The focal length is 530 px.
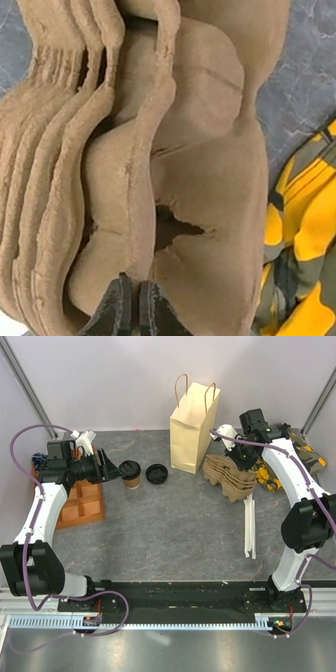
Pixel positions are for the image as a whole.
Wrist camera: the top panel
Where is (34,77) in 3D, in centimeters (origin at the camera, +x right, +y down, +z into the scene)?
(-5.5, -3.7, 21.5)

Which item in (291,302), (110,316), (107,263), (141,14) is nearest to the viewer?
(110,316)

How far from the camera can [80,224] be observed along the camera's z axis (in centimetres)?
17.1

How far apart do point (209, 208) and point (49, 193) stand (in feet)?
0.19

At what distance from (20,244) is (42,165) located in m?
0.03

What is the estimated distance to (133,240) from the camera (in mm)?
146

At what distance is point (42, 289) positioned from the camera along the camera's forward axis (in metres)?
0.17

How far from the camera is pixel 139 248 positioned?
14.5 centimetres

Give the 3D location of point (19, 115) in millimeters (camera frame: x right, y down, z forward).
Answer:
(-57, -20, 201)

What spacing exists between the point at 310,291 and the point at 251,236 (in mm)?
167

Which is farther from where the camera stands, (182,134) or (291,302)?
(291,302)

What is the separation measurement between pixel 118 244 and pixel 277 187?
0.19 metres

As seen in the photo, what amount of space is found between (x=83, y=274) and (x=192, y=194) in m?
0.05

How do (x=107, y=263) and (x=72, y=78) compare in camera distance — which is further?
(x=72, y=78)

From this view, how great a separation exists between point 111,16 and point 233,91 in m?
0.05

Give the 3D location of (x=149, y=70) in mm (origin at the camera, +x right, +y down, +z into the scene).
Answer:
(-7, -33, 185)

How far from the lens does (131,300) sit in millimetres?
126

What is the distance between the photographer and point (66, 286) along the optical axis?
0.567ft

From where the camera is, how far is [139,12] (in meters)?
0.19

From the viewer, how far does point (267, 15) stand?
0.21m

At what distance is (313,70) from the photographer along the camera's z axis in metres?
0.32

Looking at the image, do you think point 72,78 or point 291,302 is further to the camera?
point 291,302

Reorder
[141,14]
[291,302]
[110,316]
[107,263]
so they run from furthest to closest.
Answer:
[291,302]
[141,14]
[107,263]
[110,316]
